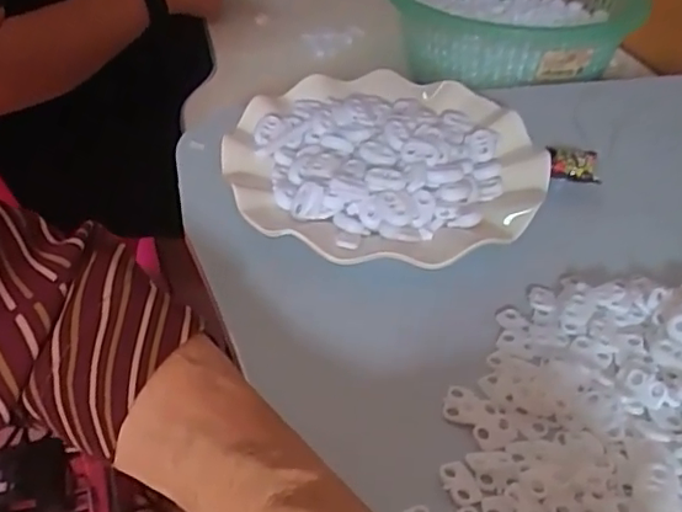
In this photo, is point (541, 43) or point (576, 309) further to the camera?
point (541, 43)

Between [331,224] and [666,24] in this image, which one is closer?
[331,224]

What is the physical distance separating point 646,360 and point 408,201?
135 mm

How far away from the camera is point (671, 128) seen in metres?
0.47

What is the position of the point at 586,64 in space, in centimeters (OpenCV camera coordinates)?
(20.2, -15.7, 56.9)

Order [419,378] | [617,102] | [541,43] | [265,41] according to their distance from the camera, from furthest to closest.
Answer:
[265,41] > [541,43] > [617,102] > [419,378]

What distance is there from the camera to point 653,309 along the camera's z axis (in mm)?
326

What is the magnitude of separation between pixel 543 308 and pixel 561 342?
0.95 inches

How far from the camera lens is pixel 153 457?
0.25 m

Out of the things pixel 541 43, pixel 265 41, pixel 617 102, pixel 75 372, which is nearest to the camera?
pixel 75 372

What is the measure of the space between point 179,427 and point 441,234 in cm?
17.6

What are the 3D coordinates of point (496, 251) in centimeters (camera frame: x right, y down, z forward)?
(7.7, -0.2, 34.1)

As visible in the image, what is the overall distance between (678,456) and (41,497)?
2.404 feet

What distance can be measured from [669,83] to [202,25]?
49.9 centimetres

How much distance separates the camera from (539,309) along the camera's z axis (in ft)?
1.10

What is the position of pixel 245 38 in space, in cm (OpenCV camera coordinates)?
(-10.8, -24.7, 78.5)

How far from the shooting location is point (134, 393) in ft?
0.83

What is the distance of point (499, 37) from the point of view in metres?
0.55

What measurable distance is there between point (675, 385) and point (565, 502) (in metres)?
0.07

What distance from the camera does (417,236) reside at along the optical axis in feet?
1.16

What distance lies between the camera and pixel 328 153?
0.40 m

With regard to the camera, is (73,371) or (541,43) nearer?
(73,371)

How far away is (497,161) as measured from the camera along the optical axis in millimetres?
399
